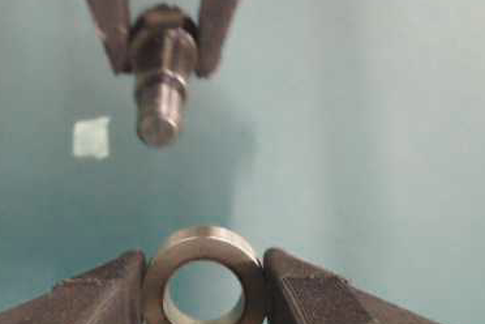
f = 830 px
Q: Can I get the width of the tape scrap?
A: 1.2 cm
Q: what depth is the washer at
A: 26.2 cm
